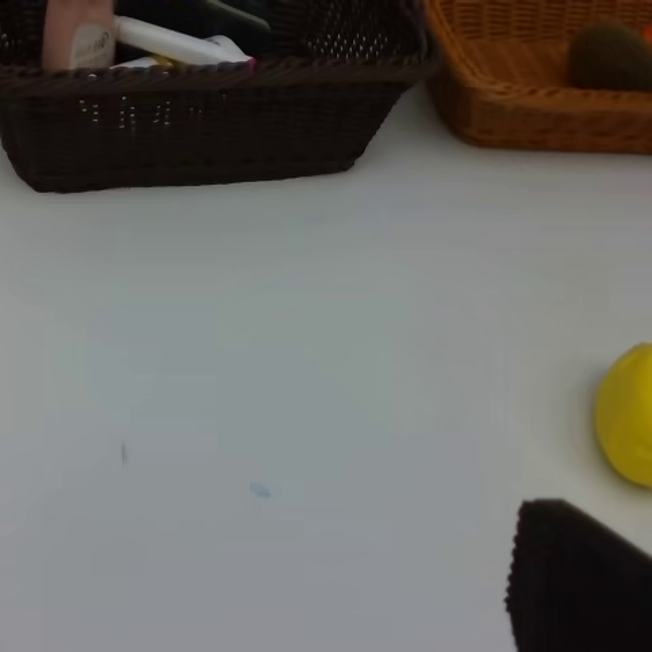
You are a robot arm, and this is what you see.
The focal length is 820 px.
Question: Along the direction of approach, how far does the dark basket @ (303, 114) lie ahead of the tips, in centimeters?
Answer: Still 43.1 centimeters.

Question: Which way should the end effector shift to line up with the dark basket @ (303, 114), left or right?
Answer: For the dark basket @ (303, 114), it's right.

